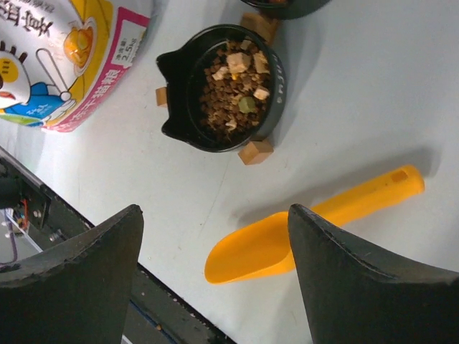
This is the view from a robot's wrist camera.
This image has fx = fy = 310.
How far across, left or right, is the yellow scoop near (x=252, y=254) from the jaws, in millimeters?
right by 39 millimeters
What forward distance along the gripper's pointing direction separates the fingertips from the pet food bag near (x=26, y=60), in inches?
8.1 inches
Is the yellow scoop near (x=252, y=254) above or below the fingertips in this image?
below
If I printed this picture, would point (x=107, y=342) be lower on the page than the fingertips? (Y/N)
Y
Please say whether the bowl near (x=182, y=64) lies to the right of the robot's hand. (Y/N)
N
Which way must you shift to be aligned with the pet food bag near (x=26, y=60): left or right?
left
